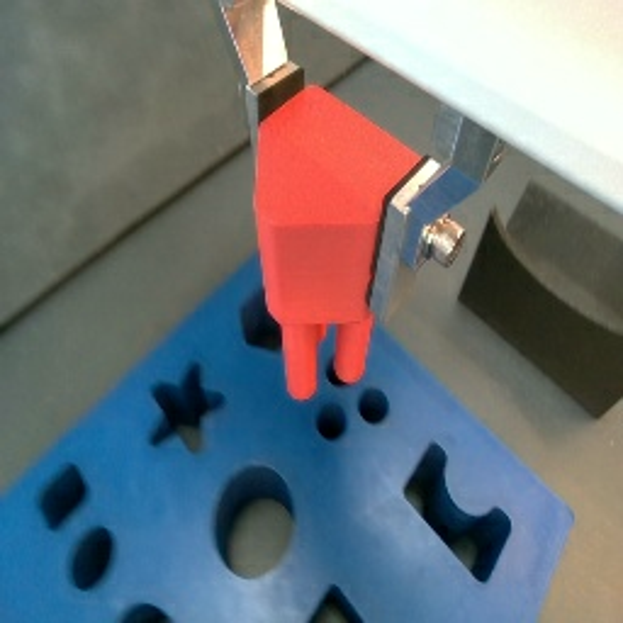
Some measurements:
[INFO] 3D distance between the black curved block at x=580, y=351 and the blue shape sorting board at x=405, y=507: 15.8 cm.
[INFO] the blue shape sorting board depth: 19.8 cm.
